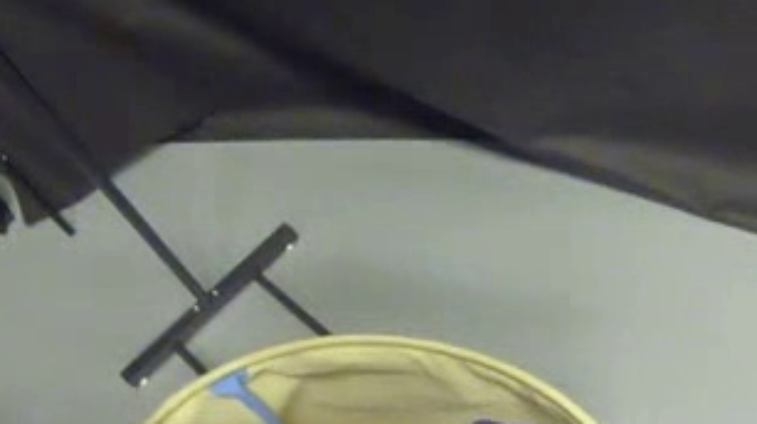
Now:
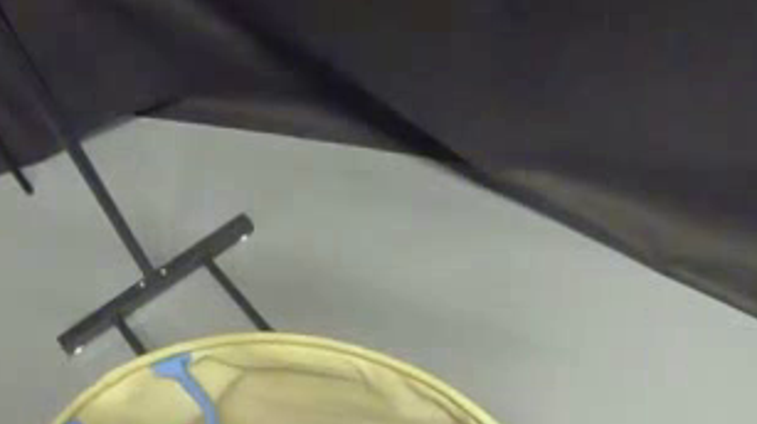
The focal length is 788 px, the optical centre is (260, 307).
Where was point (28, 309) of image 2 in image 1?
[89, 349]
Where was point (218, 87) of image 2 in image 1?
[239, 102]
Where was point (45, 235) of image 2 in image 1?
[94, 274]
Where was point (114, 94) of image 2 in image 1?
[138, 125]
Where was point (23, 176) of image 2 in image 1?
[62, 219]
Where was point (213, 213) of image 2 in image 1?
[255, 227]
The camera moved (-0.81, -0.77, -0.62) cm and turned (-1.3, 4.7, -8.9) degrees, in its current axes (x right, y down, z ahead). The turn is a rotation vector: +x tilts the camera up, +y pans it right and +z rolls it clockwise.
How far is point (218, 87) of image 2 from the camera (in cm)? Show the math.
Same point in image 1: (239, 102)
Lens distortion: too large to triangulate
Estimated depth: about 109.3 cm
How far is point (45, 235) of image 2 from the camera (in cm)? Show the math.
Same point in image 1: (94, 274)
Lens distortion: too large to triangulate
Estimated depth: about 121.1 cm
